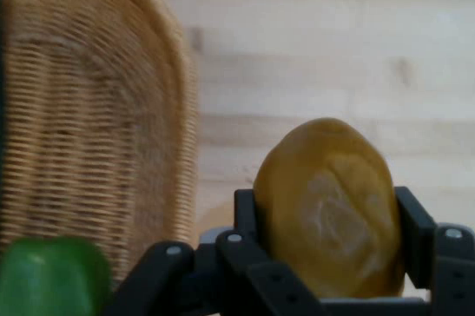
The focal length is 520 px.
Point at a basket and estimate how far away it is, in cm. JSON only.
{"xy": [101, 148], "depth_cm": 36.3}
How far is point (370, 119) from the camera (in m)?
0.37
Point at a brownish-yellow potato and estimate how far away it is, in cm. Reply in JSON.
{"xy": [326, 205], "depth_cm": 15.5}
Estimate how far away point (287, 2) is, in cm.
40.8
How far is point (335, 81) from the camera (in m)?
0.39
